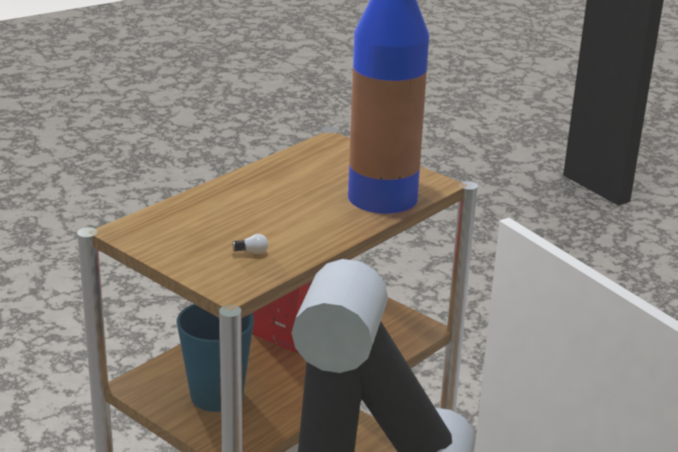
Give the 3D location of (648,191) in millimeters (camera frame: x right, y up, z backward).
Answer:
(1103, 122, -4297)

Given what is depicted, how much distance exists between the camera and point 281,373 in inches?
52.80

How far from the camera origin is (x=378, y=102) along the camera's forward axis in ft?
3.988

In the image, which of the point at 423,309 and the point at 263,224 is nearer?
the point at 263,224

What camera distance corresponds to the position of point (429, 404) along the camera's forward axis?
100.2 centimetres

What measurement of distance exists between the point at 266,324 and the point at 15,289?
7.769 feet

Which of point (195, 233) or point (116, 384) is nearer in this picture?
point (195, 233)

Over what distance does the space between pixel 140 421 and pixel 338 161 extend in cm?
36.7

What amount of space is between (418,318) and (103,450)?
39.8cm

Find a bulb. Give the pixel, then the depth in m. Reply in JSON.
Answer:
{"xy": [251, 244], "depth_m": 1.178}

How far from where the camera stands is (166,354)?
136.6 centimetres

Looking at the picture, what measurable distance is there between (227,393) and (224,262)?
130mm

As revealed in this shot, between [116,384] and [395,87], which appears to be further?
[116,384]

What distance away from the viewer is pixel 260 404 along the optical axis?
129.1 centimetres

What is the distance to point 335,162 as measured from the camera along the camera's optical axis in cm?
137.9

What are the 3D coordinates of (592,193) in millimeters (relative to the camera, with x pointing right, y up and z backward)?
(897, 116, -4272)

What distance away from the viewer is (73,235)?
388.5 cm

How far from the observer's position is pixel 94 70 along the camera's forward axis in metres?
5.154
